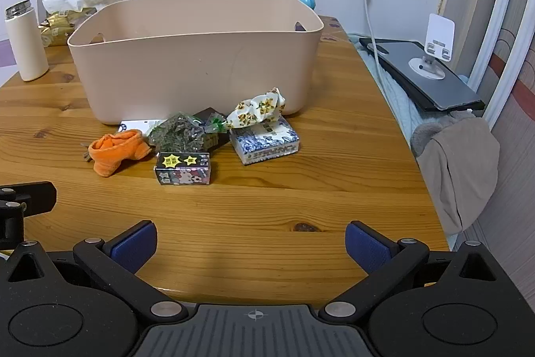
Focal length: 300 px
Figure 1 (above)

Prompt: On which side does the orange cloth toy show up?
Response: left

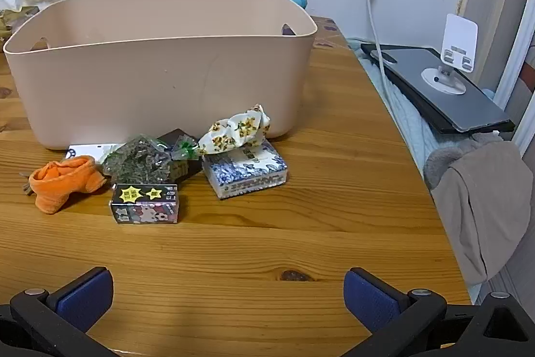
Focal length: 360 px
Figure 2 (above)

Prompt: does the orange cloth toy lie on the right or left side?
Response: left

